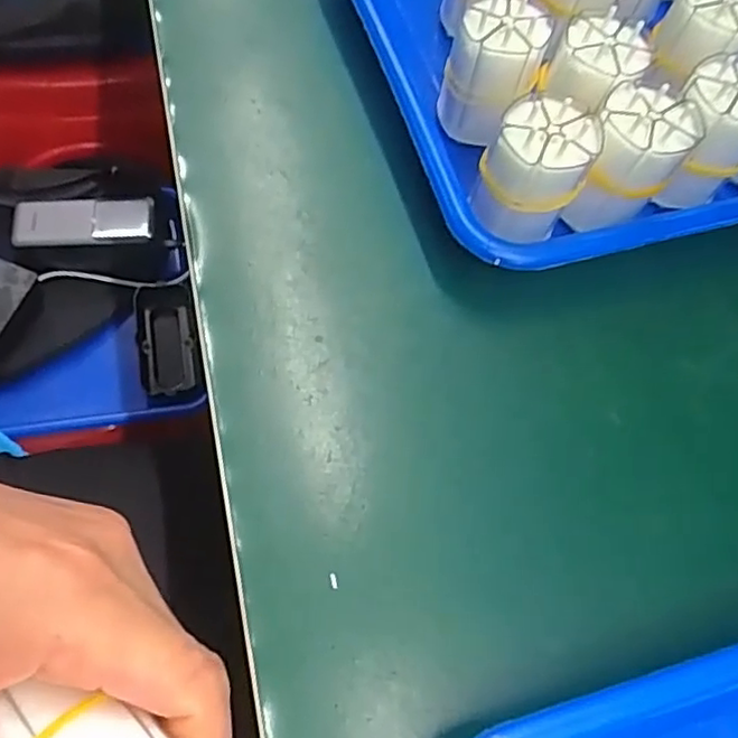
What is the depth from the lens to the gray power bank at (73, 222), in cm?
65.7
